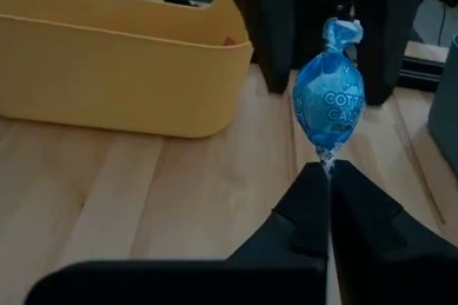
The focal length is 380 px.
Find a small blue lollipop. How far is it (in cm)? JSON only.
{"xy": [329, 90], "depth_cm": 10.2}
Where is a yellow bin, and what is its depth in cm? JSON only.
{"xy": [83, 57], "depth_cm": 31.4}
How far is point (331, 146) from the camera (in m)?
0.104
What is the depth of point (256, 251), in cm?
6.0
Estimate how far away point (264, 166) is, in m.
0.388
